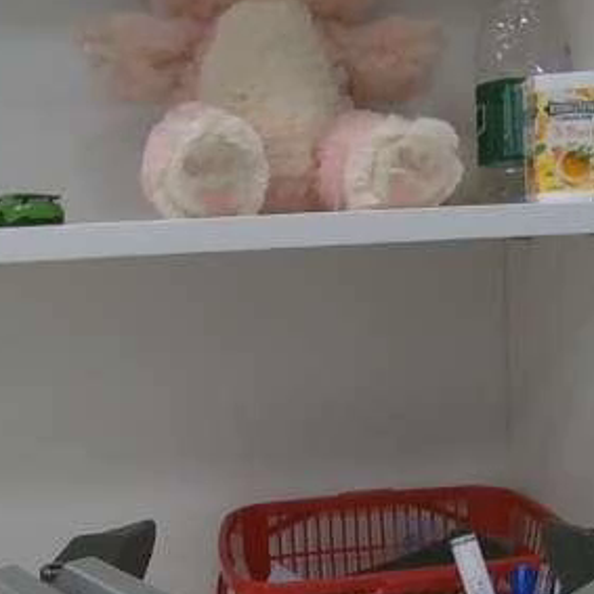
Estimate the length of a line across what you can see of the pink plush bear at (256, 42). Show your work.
Real size ≈ 21.1 cm
Opposite edges: (102, 69), (400, 18)
Size in pixels = √((400 − 102)² + (69 − 18)²) = 302 px
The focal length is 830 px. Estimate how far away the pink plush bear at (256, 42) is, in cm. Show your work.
Distance from the camera = focal length × real size / size in pixels = 830 × 21.1 / 302 = 58.0 cm
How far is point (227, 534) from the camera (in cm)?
64.4
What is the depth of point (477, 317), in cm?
71.8
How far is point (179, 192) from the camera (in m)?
0.47
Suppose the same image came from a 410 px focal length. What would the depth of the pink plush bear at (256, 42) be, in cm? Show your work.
Distance from the camera = focal length × real size / size in pixels = 410 × 21.1 / 302 = 28.6 cm
